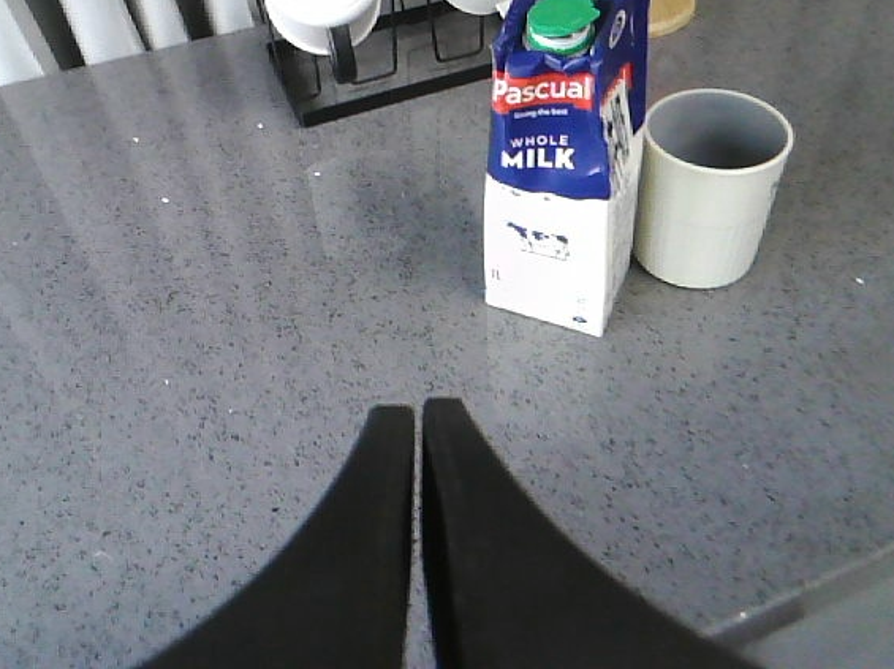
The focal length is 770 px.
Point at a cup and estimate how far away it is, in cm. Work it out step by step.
Pixel: (715, 143)
Edge pixels: (670, 281), (732, 92)
Apparent size = √((732 − 670)² + (281 − 92)²) = 199 px
Real size ≈ 12.1 cm
Distance = focal length × real size ÷ apparent size = 770 × 12.1 ÷ 199 = 46.8 cm
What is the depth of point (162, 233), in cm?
56.8
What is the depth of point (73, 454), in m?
0.438
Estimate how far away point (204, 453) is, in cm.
43.2
